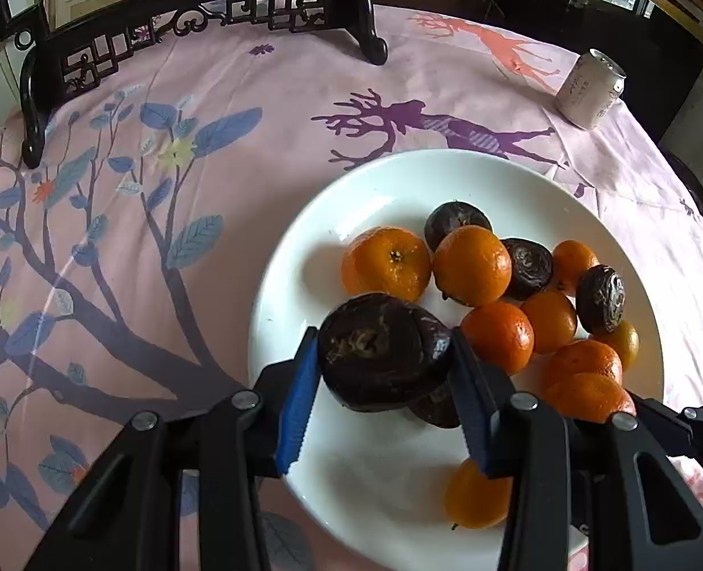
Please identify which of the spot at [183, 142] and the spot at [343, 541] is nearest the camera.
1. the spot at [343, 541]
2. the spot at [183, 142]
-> 1. the spot at [343, 541]
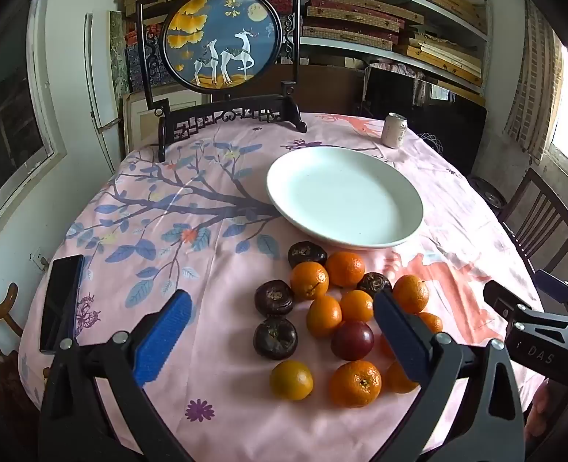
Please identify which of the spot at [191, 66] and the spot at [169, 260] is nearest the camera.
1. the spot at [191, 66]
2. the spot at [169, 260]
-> 2. the spot at [169, 260]
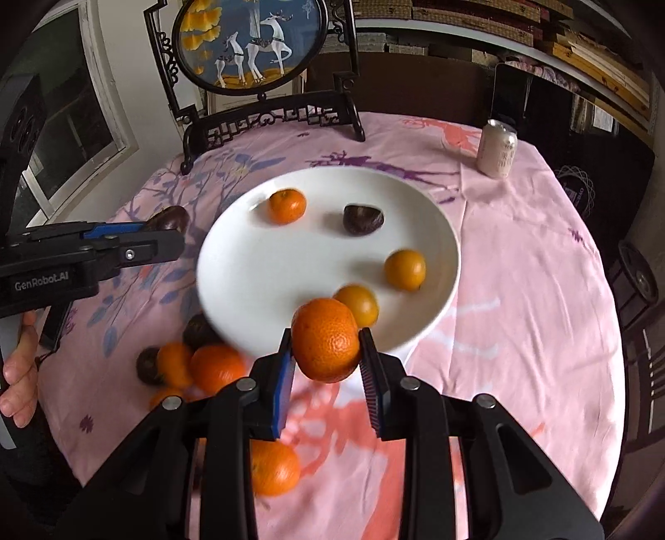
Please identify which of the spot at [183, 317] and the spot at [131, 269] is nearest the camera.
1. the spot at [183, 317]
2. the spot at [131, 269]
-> 1. the spot at [183, 317]
